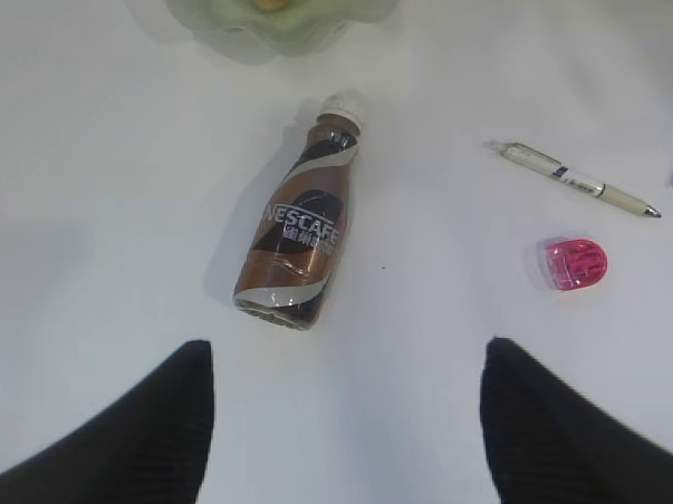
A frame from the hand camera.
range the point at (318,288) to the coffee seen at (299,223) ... 4.3 centimeters
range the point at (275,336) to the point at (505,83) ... 27.7 centimeters
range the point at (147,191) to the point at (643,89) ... 41.6 centimeters
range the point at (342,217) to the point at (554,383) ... 27.5 centimeters
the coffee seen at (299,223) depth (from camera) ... 34.9 centimeters
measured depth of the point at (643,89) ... 46.8 centimeters
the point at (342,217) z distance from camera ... 36.7 centimeters
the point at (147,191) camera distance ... 39.7 centimeters
